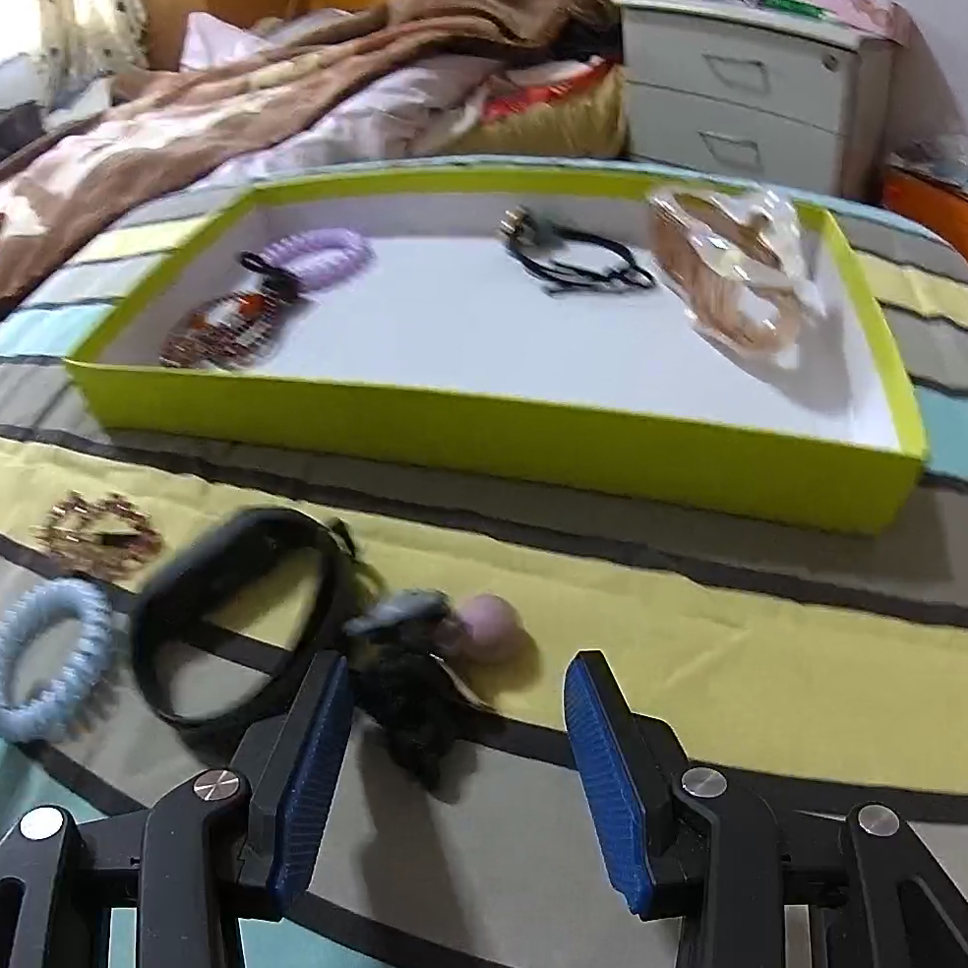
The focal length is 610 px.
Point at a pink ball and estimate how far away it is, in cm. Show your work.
Location: (494, 631)
Endpoints: (485, 594), (492, 662)
Apparent size = √((492 - 485)² + (662 - 594)²) = 68 px
True size ≈ 1.5 cm
Depth = focal length · true size / apparent size = 610 · 1.5 / 68 = 13.5 cm
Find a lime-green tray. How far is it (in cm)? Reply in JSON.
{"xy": [406, 364], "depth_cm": 20.2}
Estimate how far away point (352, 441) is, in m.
0.171
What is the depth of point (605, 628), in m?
0.136
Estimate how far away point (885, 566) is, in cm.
13.2
